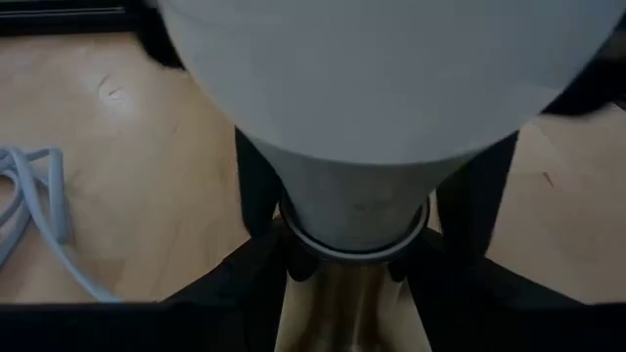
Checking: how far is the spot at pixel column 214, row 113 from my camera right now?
Roughly 9.2 inches from the viewpoint.
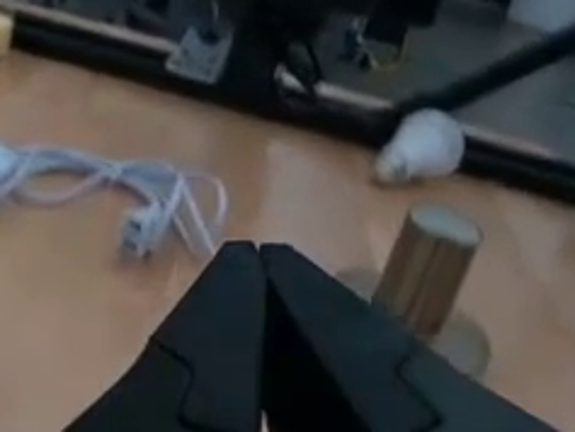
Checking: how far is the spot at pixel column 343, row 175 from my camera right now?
Roughly 26.8 inches from the viewpoint.
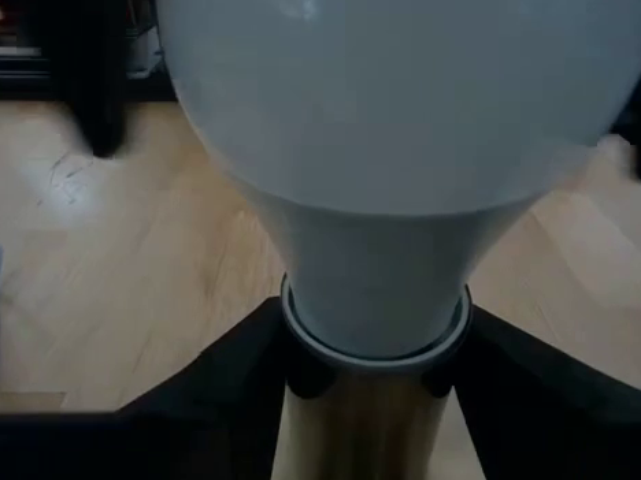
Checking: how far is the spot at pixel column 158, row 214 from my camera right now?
Roughly 10.0 inches from the viewpoint.
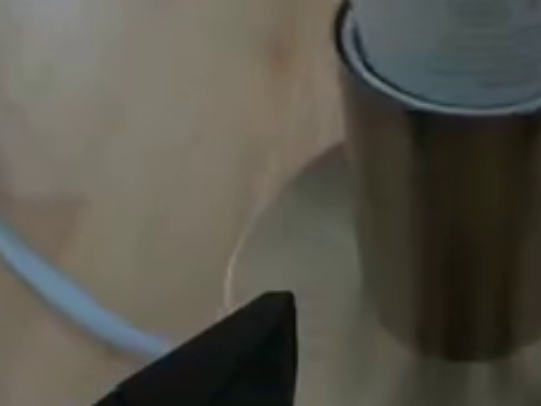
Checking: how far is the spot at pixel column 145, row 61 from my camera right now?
Roughly 9.8 inches from the viewpoint.
